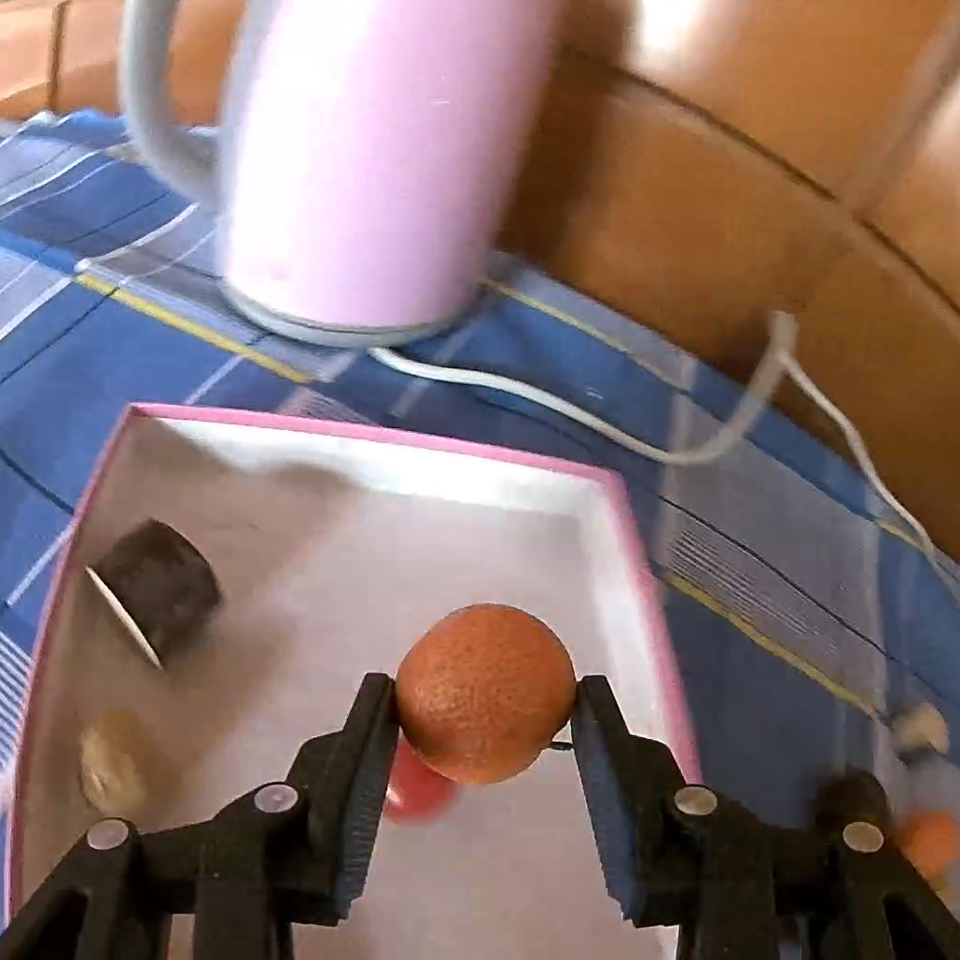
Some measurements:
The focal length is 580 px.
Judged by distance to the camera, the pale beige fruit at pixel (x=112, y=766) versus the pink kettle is closer.
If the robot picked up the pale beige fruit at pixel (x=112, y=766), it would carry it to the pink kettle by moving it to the right in the frame.
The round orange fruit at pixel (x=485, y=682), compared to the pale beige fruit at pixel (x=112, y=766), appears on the right side in the image.
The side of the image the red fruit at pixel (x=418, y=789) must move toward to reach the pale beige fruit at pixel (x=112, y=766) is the left.
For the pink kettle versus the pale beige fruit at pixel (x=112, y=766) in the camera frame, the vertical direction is up.
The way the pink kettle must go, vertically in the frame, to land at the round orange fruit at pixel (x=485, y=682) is down.
